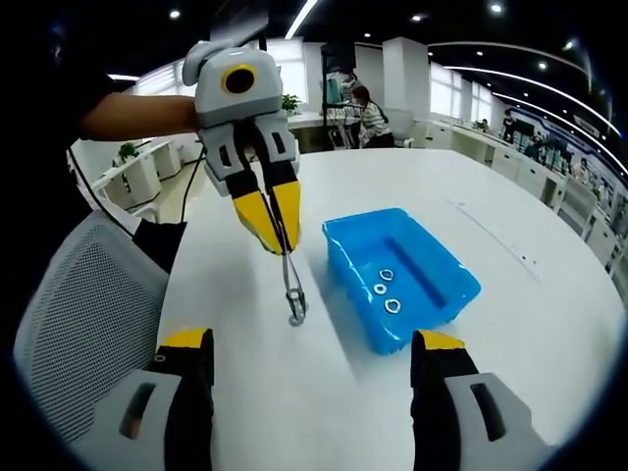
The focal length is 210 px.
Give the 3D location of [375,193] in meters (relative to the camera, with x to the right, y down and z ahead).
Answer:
(0.133, -0.103, 0.438)

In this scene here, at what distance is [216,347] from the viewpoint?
0.18m

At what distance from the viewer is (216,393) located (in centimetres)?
13.8

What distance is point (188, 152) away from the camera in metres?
3.53

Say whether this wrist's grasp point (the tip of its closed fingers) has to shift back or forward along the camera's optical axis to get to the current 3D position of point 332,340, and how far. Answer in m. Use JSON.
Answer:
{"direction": "forward", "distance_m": 0.063}

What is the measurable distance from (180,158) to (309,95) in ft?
9.87

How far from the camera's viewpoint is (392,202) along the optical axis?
1.327 ft

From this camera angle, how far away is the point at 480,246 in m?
0.28

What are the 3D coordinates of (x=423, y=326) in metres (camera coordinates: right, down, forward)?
(0.086, 0.069, 0.140)

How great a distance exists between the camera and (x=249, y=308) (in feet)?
0.72

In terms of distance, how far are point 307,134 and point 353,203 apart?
259.6 cm

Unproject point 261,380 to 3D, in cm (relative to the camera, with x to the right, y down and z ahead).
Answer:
(-5.0, 12.9, 15.5)

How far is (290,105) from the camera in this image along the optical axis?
260.7 centimetres

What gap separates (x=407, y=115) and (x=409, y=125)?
0.12 m

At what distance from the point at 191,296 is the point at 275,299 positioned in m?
0.12

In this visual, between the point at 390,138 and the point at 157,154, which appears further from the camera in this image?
the point at 157,154

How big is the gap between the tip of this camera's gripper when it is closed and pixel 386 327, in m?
0.06

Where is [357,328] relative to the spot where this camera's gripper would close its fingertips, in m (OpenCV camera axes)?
(0.040, 0.029, 0.072)

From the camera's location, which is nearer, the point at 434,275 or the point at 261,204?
the point at 261,204

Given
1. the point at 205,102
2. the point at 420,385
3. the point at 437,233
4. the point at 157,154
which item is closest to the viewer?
the point at 420,385

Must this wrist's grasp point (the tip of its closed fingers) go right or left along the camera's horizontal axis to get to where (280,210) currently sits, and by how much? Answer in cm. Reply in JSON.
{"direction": "left", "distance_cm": 2.8}

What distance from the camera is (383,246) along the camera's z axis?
0.961 ft

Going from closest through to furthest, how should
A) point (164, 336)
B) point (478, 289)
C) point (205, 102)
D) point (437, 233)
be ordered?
point (205, 102) < point (478, 289) < point (164, 336) < point (437, 233)

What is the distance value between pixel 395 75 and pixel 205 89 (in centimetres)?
437.5

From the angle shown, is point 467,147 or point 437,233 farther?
point 467,147

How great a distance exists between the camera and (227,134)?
149 mm

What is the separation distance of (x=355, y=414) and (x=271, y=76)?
289 mm
